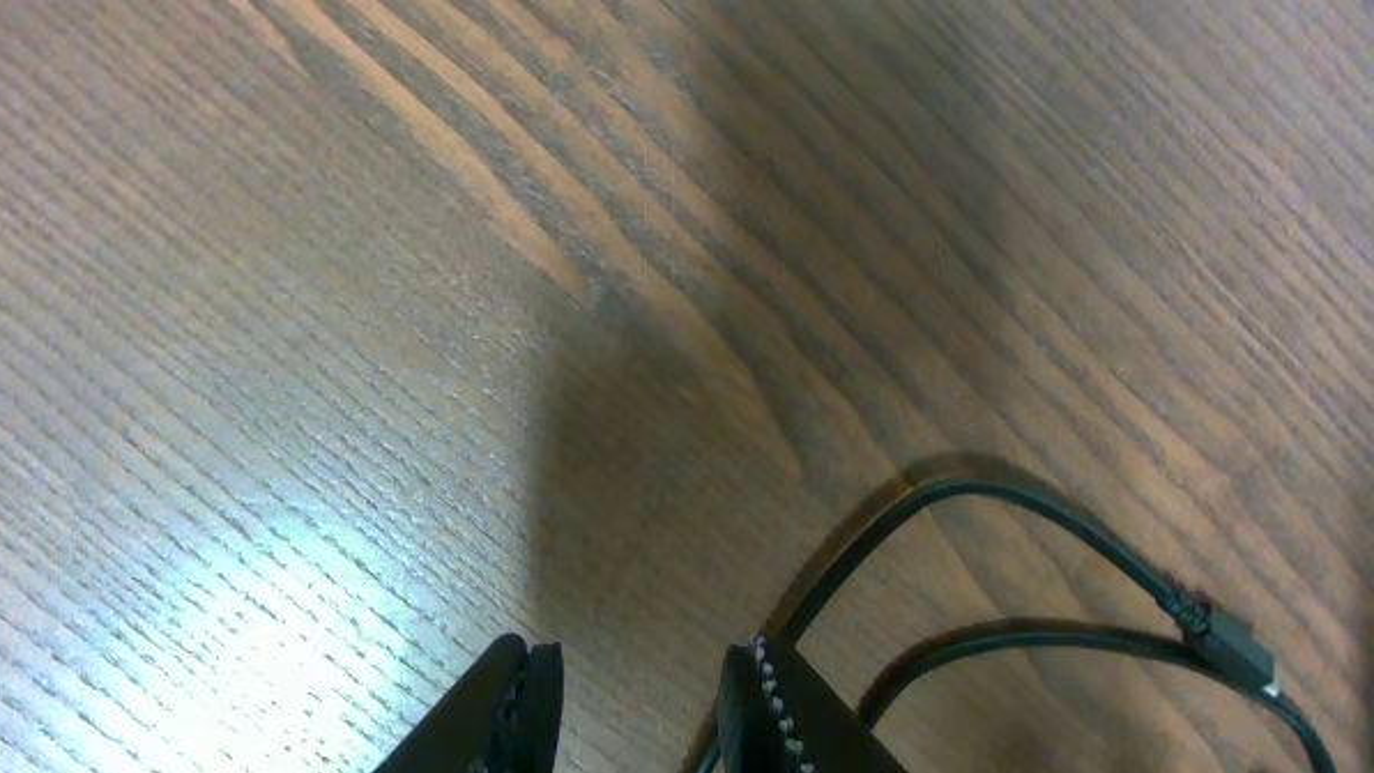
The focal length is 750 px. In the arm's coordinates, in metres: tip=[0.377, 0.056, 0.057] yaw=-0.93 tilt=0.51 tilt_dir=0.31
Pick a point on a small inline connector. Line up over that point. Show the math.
Small inline connector: pixel (1211, 622)
Where the gripper would land: (581, 578)
Error right in the picture ≈ 0.159 m
Error up in the picture ≈ -0.014 m
Picture right, in the arm's axes = (cos(yaw), sin(yaw)) = (cos(-0.93), sin(-0.93)) = (0.598, -0.802)
Picture up, in the arm's axes = (-sin(yaw), cos(yaw)) = (0.802, 0.598)
Move = error right × picture right + error up × picture up = 0.159 × (0.598, -0.802) + (-0.014) × (0.802, 0.598) = (0.084, -0.136) m
Goal = tip + move = (0.377, 0.056) + (0.084, -0.136) = (0.461, -0.080) m
Length of the move = √(0.084² + (-0.136)²) = 0.160 m
Lined up before moving (within 0.02 m)? 0.160 ≥ 0.02, so no
